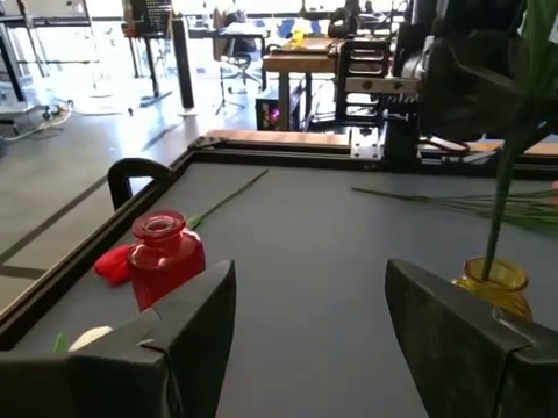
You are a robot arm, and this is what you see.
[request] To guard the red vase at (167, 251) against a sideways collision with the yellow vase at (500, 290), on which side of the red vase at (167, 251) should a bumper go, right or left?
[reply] right
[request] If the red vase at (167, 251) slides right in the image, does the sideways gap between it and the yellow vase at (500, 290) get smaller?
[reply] yes
